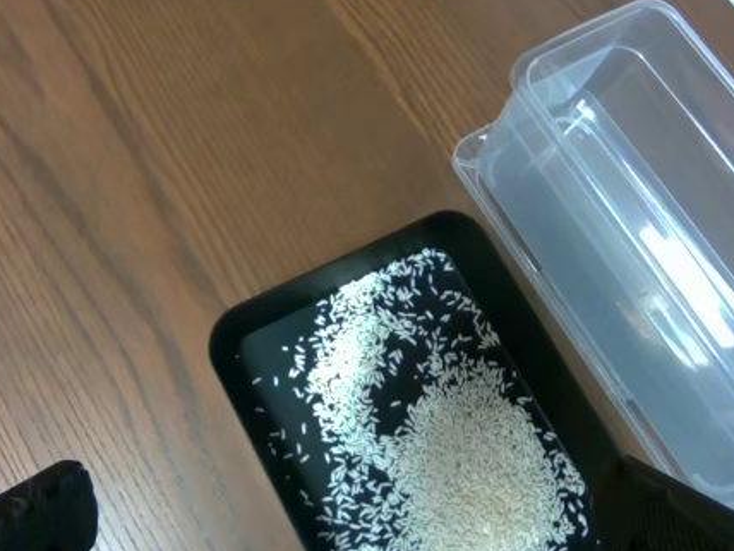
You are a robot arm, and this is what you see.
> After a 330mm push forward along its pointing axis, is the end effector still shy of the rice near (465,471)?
No
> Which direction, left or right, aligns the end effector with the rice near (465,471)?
Right for the rice near (465,471).
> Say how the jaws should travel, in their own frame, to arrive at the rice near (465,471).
Move the gripper 78mm right, 180mm down and 190mm forward.
